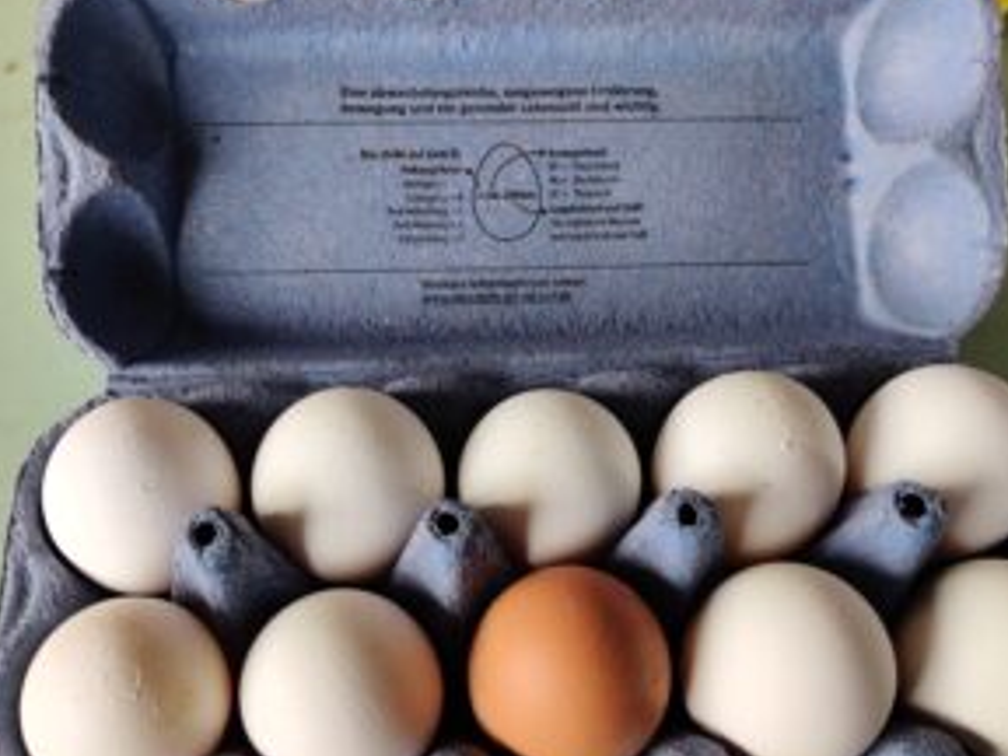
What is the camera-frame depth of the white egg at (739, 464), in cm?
26.4
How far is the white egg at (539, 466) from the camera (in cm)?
26.3
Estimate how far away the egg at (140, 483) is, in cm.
26.3
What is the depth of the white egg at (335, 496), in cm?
26.3
